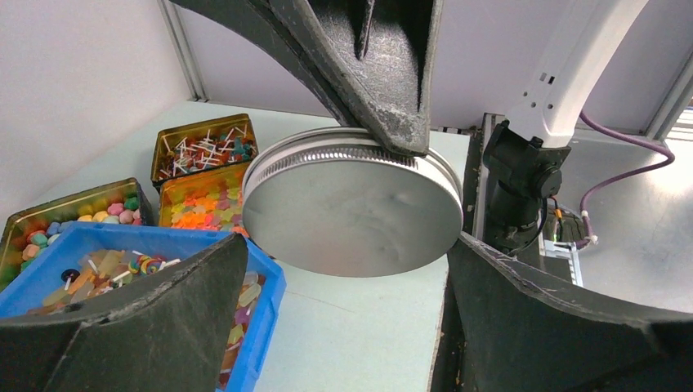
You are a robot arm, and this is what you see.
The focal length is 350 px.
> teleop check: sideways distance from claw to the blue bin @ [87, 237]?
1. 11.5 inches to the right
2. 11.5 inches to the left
2
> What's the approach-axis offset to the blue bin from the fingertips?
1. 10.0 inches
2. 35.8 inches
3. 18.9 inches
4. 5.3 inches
4
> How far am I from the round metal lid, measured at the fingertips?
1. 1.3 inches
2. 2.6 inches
1
